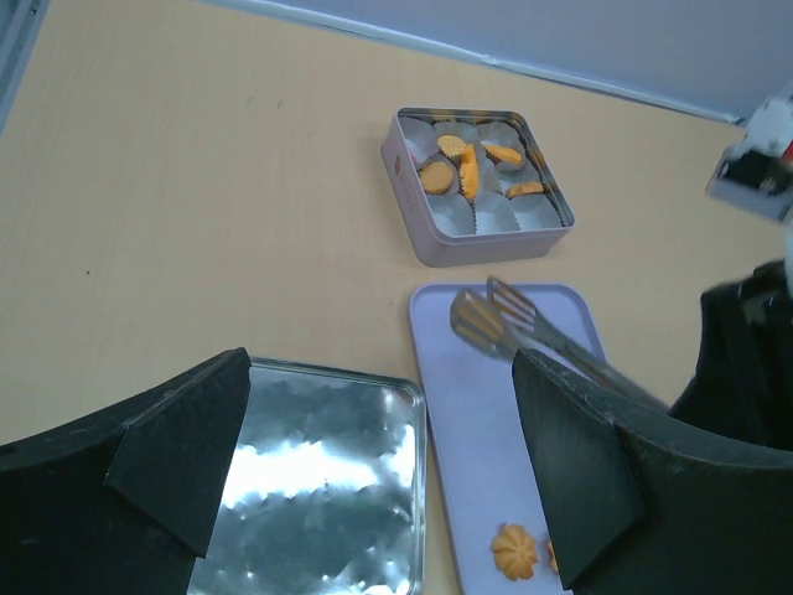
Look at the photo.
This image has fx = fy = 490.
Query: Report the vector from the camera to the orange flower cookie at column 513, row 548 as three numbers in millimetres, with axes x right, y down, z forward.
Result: 95, 204, 403
